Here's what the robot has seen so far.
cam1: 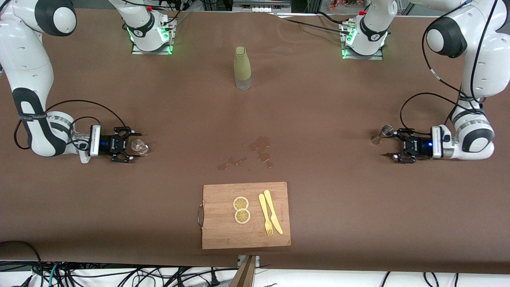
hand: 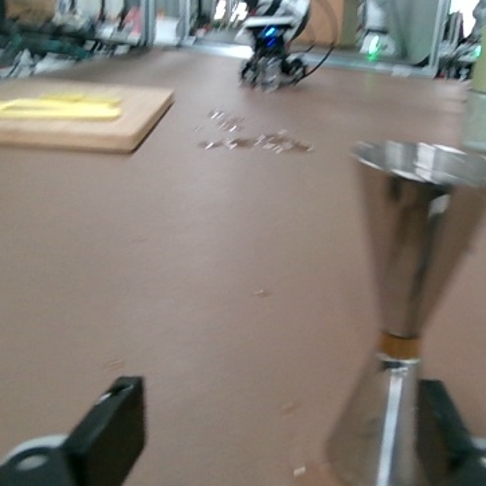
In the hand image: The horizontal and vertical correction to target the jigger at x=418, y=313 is 0.05 m to the right and 0.02 m up.
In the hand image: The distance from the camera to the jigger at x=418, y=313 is 0.19 m.
